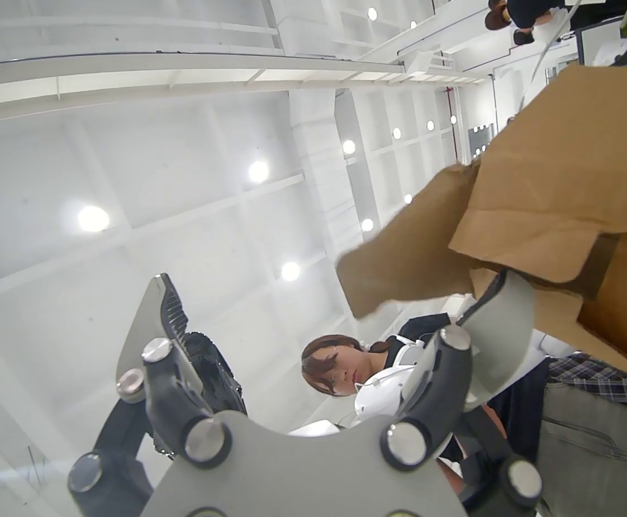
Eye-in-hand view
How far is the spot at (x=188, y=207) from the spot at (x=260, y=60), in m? About 1.90 m.
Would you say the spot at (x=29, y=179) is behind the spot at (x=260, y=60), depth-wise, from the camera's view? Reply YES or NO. NO
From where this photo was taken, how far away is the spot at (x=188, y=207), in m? The spot at (x=188, y=207) sits about 3.16 m away.
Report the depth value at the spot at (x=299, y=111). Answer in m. I'd estimate 3.72 m.
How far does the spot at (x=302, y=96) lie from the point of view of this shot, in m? Roughly 3.71 m.
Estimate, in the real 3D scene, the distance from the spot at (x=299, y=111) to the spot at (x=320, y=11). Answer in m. Just about 1.45 m.
